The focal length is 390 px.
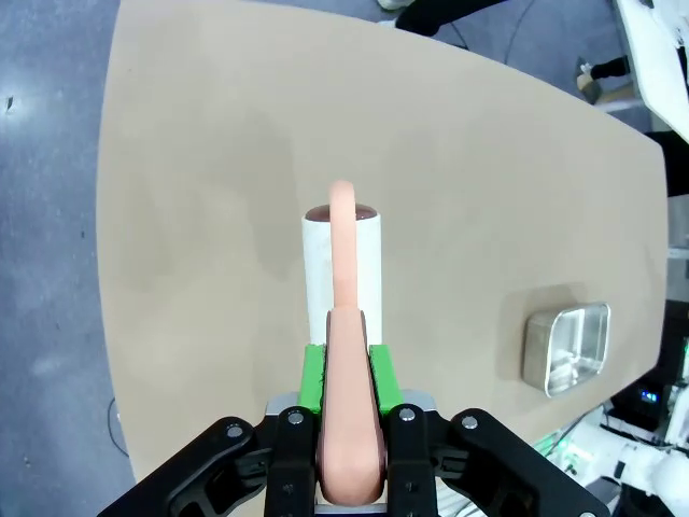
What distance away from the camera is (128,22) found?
28.7 cm

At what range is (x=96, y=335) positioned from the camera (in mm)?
981

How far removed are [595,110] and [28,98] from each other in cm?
146.9

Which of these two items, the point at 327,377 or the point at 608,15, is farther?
the point at 608,15

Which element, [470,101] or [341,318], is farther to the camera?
[470,101]

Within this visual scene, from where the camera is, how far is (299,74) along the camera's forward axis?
36.3cm

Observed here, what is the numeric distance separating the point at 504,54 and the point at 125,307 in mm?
2033

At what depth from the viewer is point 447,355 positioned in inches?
18.17

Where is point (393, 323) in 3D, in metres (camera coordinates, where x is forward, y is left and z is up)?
(0.426, -0.055, -0.065)

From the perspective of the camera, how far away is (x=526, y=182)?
1.668ft

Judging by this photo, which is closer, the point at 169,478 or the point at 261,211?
the point at 169,478

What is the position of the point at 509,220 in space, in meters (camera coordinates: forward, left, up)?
(0.495, -0.224, 0.060)

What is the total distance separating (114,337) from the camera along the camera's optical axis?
306mm

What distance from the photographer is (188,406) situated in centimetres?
33.6

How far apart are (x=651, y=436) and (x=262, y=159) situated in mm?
2356

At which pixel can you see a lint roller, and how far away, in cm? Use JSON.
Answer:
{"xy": [342, 275], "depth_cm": 15.8}

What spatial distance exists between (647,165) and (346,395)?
979 mm

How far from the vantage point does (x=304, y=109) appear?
1.209 feet
